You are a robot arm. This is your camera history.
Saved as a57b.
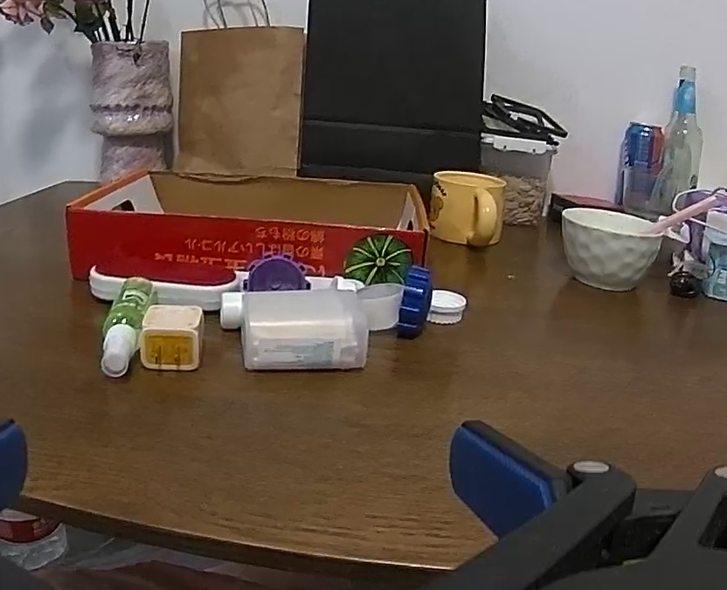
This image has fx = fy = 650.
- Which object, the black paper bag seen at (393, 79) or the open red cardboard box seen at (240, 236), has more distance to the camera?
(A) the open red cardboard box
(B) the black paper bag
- B
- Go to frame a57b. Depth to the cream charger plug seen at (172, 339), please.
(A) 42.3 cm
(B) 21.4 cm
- A
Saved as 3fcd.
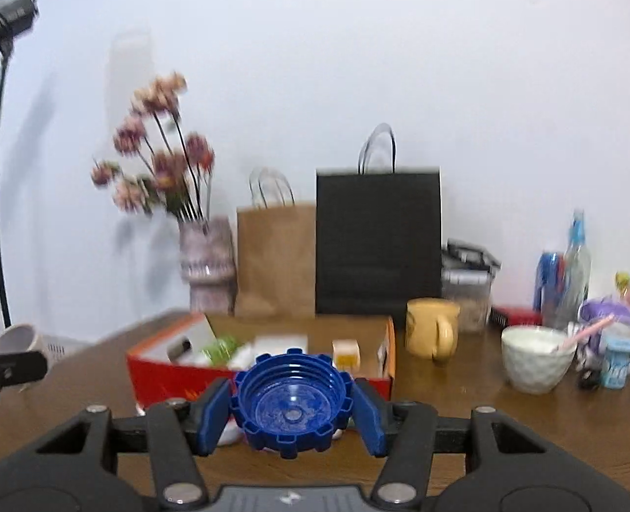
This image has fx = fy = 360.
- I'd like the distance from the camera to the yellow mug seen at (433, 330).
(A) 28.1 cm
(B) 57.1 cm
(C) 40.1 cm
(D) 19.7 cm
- B
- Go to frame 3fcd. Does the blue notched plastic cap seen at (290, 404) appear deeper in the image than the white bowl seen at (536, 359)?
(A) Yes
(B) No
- B
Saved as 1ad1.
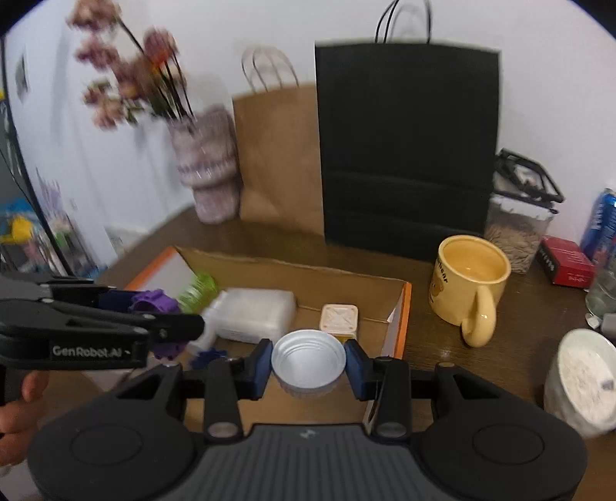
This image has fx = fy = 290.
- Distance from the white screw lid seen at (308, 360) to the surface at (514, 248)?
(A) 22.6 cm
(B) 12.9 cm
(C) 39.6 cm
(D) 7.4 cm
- C
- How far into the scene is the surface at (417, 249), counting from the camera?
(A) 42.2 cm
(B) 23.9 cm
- A
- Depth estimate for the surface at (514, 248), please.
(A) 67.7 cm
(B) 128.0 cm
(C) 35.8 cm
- C
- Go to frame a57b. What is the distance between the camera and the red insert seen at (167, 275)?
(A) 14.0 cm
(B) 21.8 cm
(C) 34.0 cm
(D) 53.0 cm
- D
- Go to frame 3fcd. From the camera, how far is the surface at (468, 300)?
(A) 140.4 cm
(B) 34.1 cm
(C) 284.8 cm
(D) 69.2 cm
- D
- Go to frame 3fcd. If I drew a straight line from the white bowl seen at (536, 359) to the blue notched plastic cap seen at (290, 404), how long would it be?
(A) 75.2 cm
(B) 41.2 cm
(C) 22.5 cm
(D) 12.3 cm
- B
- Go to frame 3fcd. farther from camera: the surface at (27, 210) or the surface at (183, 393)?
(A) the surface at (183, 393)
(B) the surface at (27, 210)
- B
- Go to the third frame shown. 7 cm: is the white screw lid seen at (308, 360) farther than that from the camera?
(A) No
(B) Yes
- B
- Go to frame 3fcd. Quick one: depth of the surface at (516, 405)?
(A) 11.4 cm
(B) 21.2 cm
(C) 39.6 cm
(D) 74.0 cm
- C
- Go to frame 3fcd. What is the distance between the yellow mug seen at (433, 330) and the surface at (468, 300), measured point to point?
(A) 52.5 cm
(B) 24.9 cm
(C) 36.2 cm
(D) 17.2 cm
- D
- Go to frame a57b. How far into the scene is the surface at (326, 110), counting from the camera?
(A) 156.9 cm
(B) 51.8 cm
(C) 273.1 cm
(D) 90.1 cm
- D
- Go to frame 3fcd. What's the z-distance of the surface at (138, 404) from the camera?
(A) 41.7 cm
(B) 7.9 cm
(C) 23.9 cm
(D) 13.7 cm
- A
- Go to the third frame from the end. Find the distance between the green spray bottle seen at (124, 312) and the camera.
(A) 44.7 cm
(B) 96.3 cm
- A
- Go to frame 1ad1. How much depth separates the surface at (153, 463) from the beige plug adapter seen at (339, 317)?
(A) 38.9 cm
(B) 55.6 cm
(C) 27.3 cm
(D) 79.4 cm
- C
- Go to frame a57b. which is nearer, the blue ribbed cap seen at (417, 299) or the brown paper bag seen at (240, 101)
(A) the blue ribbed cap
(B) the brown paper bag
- A
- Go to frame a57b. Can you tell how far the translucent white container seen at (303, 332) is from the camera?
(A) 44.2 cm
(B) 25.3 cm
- A
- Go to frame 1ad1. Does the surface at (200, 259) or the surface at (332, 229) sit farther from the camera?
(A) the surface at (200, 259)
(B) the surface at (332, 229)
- B
